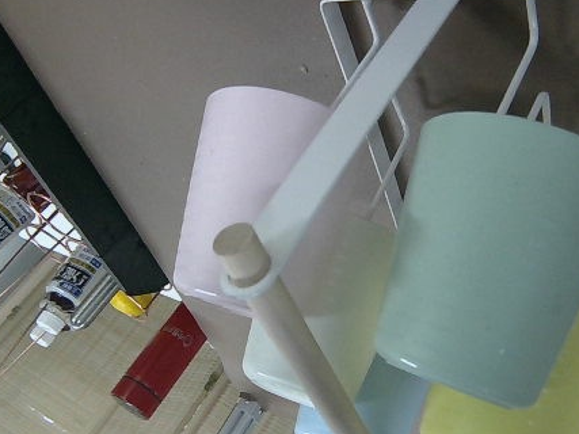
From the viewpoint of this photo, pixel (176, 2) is 38.8cm away.
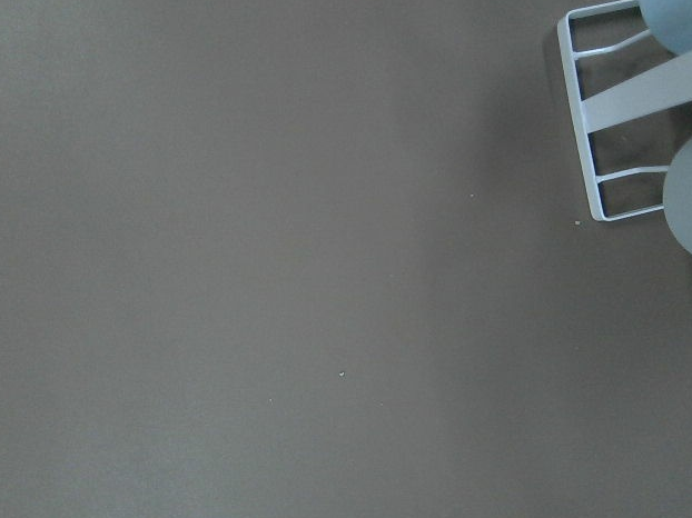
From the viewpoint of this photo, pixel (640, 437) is 34.9cm away.
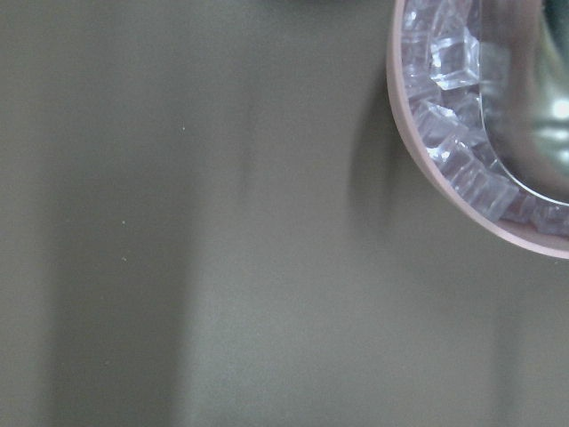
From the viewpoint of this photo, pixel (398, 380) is 29.9cm away.
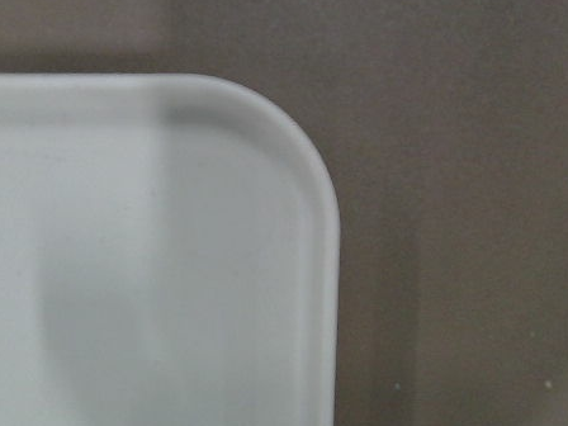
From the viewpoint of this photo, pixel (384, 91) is 13.9cm away.
